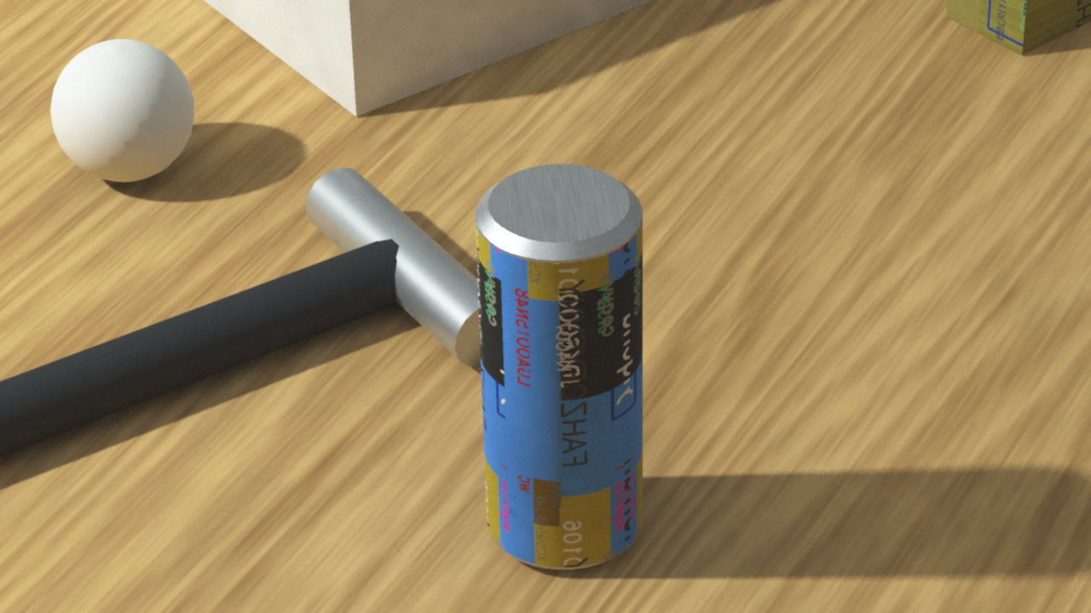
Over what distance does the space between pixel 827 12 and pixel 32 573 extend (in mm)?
471

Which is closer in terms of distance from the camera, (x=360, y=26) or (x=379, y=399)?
(x=379, y=399)

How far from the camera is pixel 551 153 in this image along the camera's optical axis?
1.23 m

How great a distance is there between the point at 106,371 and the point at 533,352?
0.19 metres

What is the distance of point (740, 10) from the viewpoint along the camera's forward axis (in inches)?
51.99

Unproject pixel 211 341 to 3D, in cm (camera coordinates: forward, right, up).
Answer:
(109.5, -12.0, -1.3)

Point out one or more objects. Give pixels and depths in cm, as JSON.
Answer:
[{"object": "ball", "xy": [122, 110], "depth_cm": 118.0}, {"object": "hammer", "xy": [261, 317], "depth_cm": 110.4}]

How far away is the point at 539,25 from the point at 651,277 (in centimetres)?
17.9

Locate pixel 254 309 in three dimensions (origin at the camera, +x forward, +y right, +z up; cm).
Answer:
(110.4, -10.6, -0.1)

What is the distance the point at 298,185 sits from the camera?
121.4 cm

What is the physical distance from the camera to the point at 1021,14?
1275 millimetres

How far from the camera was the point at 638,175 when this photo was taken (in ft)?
3.99

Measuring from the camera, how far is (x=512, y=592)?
3.315 feet

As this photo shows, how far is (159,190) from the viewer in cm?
121.3

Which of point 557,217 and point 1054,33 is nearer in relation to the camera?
point 557,217

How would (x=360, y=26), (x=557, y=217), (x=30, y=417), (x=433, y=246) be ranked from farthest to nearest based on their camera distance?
(x=360, y=26) → (x=433, y=246) → (x=30, y=417) → (x=557, y=217)

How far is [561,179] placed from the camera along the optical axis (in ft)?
3.18

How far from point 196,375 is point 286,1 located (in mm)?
230
